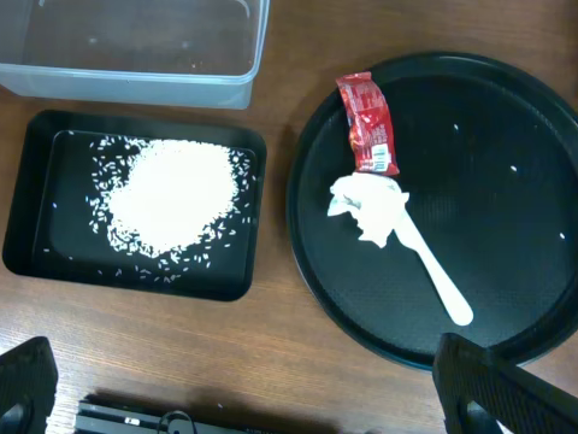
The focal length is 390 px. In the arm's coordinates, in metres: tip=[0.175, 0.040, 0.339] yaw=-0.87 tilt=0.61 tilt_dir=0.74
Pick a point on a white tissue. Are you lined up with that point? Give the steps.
White tissue: pixel (369, 197)
Spot straight below the gripper: (256, 296)
Error right in the picture ≈ 0.121 m
Error up in the picture ≈ 0.106 m
Picture right, in the arm's axes = (cos(yaw), sin(yaw)) = (cos(-0.87), sin(-0.87)) = (0.645, -0.764)
Picture up, in the arm's axes = (-sin(yaw), cos(yaw)) = (0.764, 0.645)
Move = error right × picture right + error up × picture up = 0.121 × (0.645, -0.764) + 0.106 × (0.764, 0.645) = (0.159, -0.024) m
Goal = tip + move = (0.175, 0.040) + (0.159, -0.024) = (0.334, 0.016) m
Distance to move = √(0.159² + (-0.024)²) = 0.161 m
Lined up (within 0.02 m)? 0.161 ≥ 0.02, so no
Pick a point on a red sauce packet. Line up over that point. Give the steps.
Red sauce packet: pixel (371, 136)
Spot straight below the gripper: (256, 296)
Error right in the picture ≈ 0.127 m
Error up in the picture ≈ 0.174 m
Picture right, in the arm's axes = (cos(yaw), sin(yaw)) = (cos(-0.87), sin(-0.87)) = (0.645, -0.764)
Picture up, in the arm's axes = (-sin(yaw), cos(yaw)) = (0.764, 0.645)
Move = error right × picture right + error up × picture up = 0.127 × (0.645, -0.764) + 0.174 × (0.764, 0.645) = (0.215, 0.015) m
Goal = tip + move = (0.175, 0.040) + (0.215, 0.015) = (0.390, 0.055) m
Distance to move = √(0.215² + 0.015²) = 0.216 m
Lined up before moving (within 0.02 m)? 0.216 ≥ 0.02, so no
